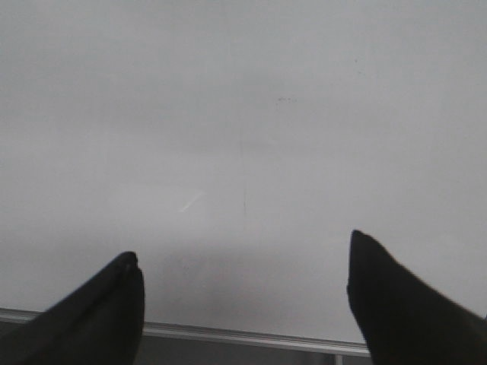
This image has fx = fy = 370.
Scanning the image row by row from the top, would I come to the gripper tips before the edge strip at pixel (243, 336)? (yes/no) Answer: Yes.
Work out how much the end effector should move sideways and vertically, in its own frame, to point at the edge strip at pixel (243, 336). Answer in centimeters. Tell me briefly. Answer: You'd move 0.2 cm to the left and 22.2 cm down.
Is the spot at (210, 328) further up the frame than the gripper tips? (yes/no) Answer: No.
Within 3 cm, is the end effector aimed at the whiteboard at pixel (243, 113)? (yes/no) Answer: Yes
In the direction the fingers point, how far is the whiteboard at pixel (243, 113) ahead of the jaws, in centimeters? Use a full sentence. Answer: The whiteboard at pixel (243, 113) lies ahead of the gripper tips, along the gripper axis, by 17.5 cm.
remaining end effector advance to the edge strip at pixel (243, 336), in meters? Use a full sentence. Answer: Along the tool axis, the edge strip at pixel (243, 336) sits beyond the tool tip by 0.207 m.
